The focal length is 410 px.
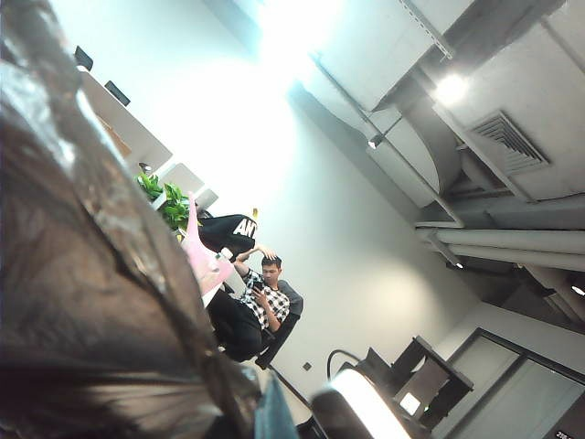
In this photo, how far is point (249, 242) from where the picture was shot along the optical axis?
2.22m

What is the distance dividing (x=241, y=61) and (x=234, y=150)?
3.689 feet

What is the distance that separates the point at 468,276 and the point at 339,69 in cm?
355.4

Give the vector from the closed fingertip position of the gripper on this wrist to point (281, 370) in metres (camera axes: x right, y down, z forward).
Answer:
(-0.231, 1.849, 5.140)

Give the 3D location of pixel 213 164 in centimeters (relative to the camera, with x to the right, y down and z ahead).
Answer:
(-102.0, -66.8, 487.9)

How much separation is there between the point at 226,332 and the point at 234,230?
62.31 inches

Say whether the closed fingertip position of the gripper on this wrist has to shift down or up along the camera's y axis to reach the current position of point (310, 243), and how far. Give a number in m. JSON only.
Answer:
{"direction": "down", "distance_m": 0.248}

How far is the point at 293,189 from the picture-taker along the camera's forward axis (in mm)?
5178

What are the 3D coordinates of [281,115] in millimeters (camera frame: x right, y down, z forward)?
(-229, -1321, 5206)

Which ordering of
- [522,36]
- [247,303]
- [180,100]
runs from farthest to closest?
[180,100]
[247,303]
[522,36]

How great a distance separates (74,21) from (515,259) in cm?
518.5

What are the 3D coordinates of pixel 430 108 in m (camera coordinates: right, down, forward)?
(1.400, -1.206, 4.459)

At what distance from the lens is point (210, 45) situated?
501.2 centimetres

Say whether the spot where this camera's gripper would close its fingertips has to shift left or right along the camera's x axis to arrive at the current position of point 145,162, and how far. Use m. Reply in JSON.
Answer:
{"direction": "left", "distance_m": 0.745}

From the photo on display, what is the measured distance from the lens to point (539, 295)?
4.52 metres

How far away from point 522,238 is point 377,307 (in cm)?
219.6

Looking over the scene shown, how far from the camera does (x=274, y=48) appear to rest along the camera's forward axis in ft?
16.50

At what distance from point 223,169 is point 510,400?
3987mm

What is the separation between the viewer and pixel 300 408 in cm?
517.8

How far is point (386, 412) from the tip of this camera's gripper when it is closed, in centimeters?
11.3

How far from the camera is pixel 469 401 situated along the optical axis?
4.61 metres

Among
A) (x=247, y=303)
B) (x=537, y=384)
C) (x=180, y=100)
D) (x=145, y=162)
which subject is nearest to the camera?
(x=145, y=162)

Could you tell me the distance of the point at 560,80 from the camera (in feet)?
9.24

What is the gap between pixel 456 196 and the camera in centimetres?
529.0

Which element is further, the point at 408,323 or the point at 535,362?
the point at 408,323

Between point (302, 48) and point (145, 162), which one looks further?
point (302, 48)
